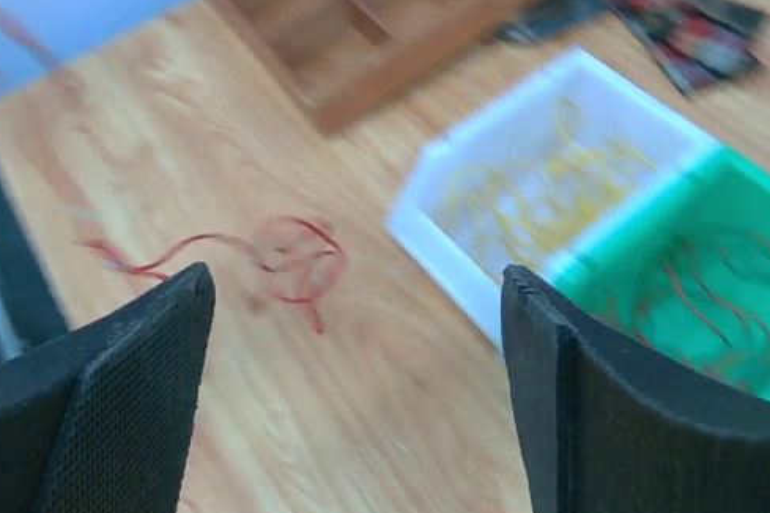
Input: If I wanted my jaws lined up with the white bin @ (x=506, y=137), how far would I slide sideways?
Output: It's 9.0 cm to the right.
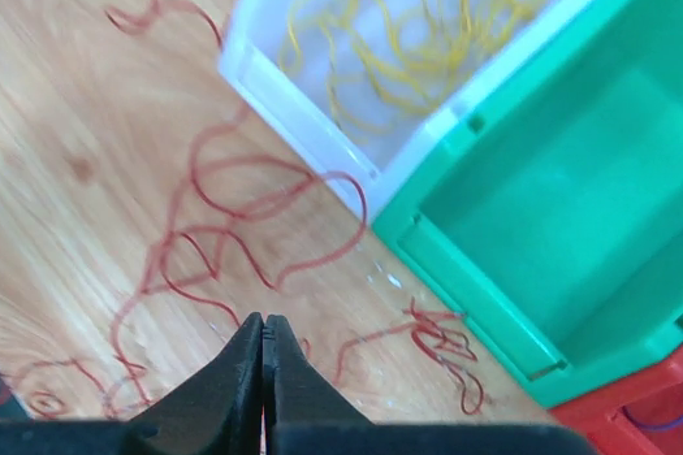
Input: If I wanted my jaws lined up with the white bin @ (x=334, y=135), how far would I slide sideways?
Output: It's 2.7 cm to the right.
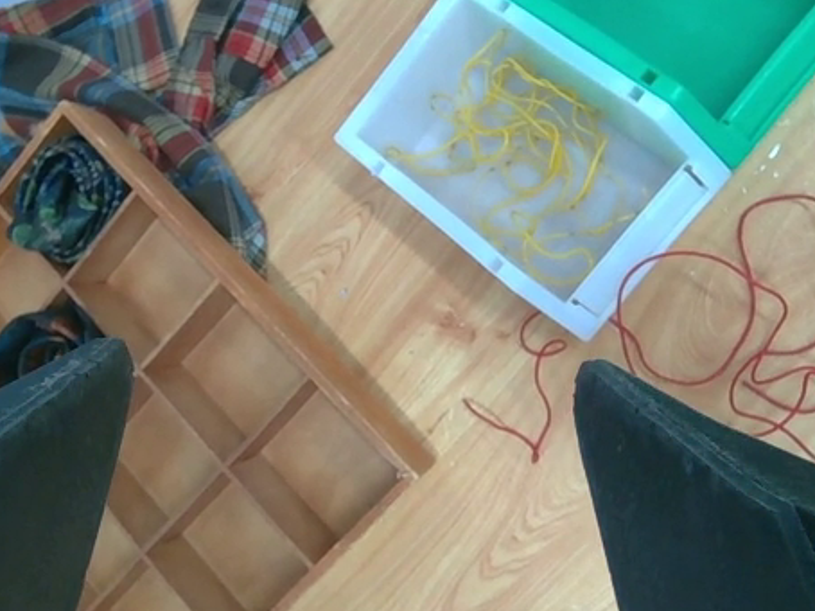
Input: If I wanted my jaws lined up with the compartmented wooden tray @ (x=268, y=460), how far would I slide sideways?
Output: It's 5.9 cm to the left.
